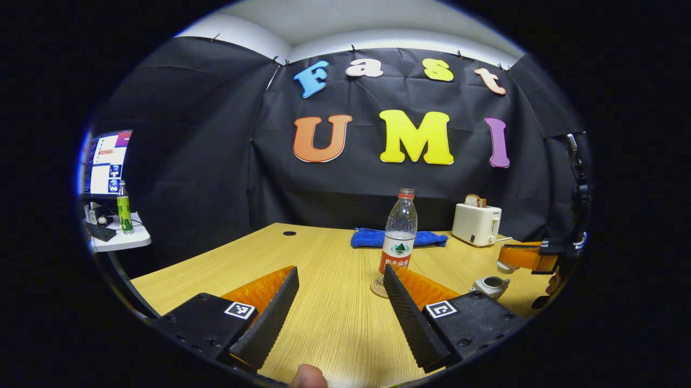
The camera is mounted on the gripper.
1. Measured from the camera, is point [200, 196] farther than point [412, 243]? Answer in JSON.
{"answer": true}
2. the camera and point [395, 233] more than 5 inches apart? Answer in JSON.
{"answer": true}
3. does point [467, 224] sit closer to the lens than point [411, 289] does
Answer in JSON.
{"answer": false}
4. What is the true 3D distance from point [467, 224] to point [412, 243] (inches)? Answer in JSON.
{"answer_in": 16}
5. Which is more close to camera, point [243, 310] or point [360, 327]? Answer in JSON.
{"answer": "point [243, 310]"}
